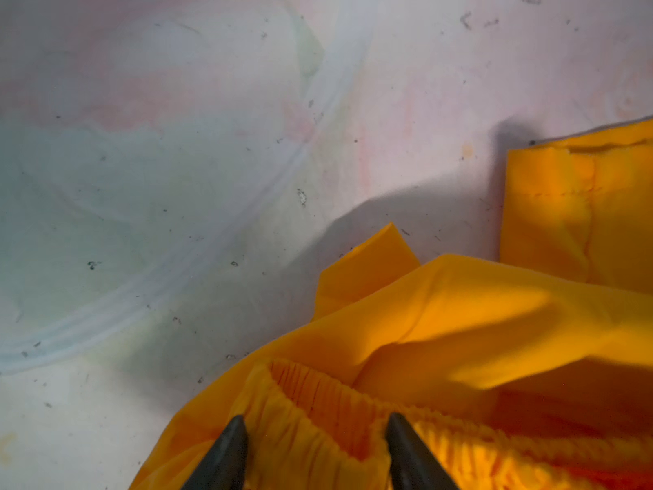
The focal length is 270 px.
Q: camera to pixel <132, 332> distance pls
(Unit: cm) A rough figure will do. Leave out the unit.
A: 14
Q: how far away is pixel <639, 231> from the camera in this shot
(Unit: cm) A rough figure will do. Leave out the unit.
A: 14
Q: What's the distance from my viewpoint to pixel <14, 45> in cm? A rough figure will do. Leave out the unit.
A: 13
Q: Depth reading at pixel <601, 252> in cm? A rough figure will do. Leave out the unit.
A: 14
Q: How far into the scene is pixel <527, 289>, counting from the camera in cm? A rough figure will do. Leave out the unit.
A: 10
Q: Let me know the depth of pixel <344, 144>. (Unit: cm) A rough figure will do. Leave out the unit.
A: 14
Q: From this vantage point, how far off is pixel <204, 223> in cm? A rough figure will do. Leave out the unit.
A: 14
